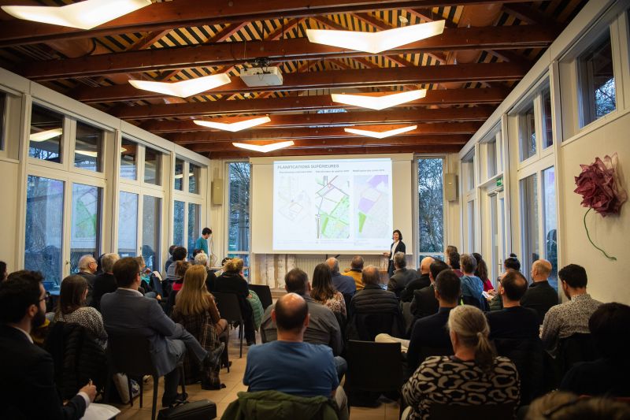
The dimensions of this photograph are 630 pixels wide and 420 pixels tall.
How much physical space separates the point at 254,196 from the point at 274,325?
279 inches

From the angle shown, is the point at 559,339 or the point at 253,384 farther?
the point at 559,339

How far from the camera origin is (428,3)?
3.57 meters

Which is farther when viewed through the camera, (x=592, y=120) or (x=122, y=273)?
(x=592, y=120)

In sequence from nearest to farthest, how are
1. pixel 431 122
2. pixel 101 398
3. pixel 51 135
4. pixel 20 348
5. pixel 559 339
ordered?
pixel 20 348 → pixel 559 339 → pixel 101 398 → pixel 51 135 → pixel 431 122

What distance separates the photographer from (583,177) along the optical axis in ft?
11.7

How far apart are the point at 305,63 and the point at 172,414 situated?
653 cm

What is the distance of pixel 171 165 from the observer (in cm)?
891

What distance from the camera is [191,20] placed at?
3.94 meters

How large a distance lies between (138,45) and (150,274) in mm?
3645

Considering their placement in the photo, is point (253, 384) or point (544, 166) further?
point (544, 166)

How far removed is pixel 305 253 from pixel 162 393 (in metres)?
6.28

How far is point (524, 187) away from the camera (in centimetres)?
587

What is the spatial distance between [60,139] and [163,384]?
13.6ft

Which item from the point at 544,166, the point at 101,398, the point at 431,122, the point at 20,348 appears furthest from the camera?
the point at 431,122

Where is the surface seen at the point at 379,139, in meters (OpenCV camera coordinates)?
(1.40, -1.53, 8.93)

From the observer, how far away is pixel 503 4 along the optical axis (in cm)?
404

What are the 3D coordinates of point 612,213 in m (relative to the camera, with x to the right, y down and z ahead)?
(2.35, 0.02, 3.27)

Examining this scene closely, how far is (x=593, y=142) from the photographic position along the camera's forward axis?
141 inches

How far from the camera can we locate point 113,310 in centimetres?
294

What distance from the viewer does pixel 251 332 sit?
5105mm

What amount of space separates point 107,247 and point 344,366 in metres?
5.57

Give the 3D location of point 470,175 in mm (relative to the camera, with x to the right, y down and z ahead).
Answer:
(3518, -784, 9344)
